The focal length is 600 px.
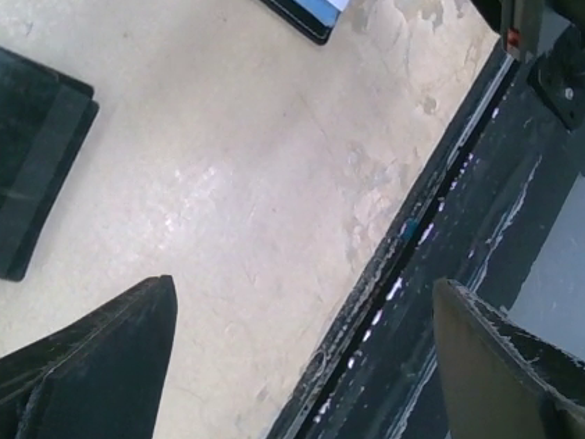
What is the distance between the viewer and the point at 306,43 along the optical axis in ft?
1.170

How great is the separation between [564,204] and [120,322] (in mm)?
465

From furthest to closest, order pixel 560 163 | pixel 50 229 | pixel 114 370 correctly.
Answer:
pixel 560 163 > pixel 50 229 > pixel 114 370

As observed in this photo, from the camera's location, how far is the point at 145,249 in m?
0.317

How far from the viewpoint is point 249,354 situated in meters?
0.356

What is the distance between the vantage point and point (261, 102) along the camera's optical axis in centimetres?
34.5

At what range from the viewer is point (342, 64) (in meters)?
0.372

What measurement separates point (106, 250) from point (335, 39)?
0.186 meters

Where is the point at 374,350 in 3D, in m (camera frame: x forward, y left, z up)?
(0.402, -0.055, -0.088)

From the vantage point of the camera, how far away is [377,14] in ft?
1.257

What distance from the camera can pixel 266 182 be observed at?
0.350 metres

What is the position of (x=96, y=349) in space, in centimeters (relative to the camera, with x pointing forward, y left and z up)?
(9.9, 3.1, -2.1)

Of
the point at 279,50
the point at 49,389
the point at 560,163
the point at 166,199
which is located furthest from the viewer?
the point at 560,163

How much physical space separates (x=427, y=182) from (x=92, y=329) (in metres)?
0.341

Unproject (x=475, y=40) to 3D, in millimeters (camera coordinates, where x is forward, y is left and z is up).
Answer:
(433, -138, 134)

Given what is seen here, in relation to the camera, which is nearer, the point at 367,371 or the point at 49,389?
the point at 49,389

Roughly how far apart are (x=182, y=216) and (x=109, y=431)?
22.6 centimetres

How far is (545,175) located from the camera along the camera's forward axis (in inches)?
18.74

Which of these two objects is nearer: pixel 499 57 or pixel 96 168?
pixel 96 168

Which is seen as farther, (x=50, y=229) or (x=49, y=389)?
(x=50, y=229)

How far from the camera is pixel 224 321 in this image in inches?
13.57

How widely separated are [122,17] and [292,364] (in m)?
0.221

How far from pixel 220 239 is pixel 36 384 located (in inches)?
10.02
